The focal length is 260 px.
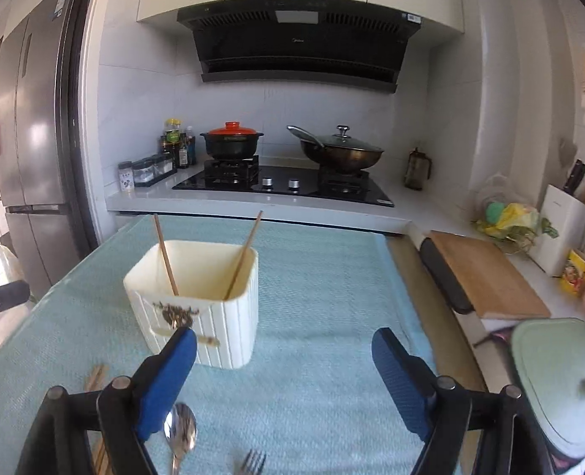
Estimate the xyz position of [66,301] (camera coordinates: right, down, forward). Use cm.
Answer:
(-46.1, 12.0, 36.7)

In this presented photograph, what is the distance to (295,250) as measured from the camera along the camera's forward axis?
24.08 inches

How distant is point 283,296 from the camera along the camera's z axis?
1.516 ft

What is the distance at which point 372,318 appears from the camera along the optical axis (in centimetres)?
42.2

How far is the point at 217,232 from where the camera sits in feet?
2.17

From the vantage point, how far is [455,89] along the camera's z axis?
740 mm

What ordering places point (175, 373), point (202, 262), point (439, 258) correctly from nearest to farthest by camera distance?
point (175, 373)
point (202, 262)
point (439, 258)

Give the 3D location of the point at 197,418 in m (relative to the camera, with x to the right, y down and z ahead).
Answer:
(-0.111, 0.211, 0.235)

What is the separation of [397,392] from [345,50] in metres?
1.14

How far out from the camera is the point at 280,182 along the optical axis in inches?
36.17

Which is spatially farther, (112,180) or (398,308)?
(112,180)

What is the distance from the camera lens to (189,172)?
1.06 metres

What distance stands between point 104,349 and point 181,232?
1.320ft

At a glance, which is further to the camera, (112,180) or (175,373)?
(112,180)

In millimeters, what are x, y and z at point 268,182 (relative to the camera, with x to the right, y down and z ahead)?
(-78, -181, 837)

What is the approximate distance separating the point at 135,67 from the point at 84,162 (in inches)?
18.02

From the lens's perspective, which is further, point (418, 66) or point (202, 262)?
point (418, 66)

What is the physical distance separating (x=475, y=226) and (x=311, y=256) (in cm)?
60.4

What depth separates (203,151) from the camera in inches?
48.20

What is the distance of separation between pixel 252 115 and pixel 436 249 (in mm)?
1013

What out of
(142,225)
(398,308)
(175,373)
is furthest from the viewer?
(142,225)

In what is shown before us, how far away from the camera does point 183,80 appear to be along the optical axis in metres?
1.06

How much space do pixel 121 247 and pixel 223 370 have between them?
1.533ft
